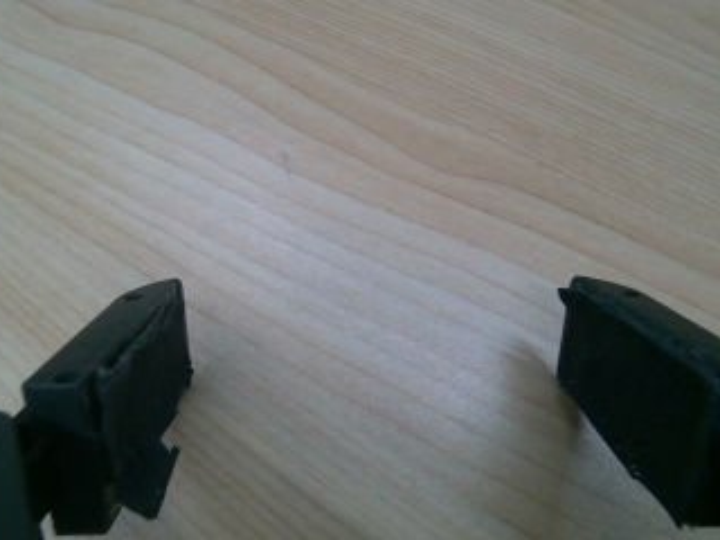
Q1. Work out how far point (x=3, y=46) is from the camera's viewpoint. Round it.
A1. I'd say 6 inches.

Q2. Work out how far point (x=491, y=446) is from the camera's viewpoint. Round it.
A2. I'd say 4 inches.

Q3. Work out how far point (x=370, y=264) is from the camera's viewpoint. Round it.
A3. I'd say 5 inches.

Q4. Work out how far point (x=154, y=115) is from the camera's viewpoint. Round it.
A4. I'd say 5 inches.

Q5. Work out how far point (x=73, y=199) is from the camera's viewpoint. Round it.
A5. I'd say 5 inches.

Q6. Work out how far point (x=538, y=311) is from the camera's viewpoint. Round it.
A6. I'd say 5 inches.

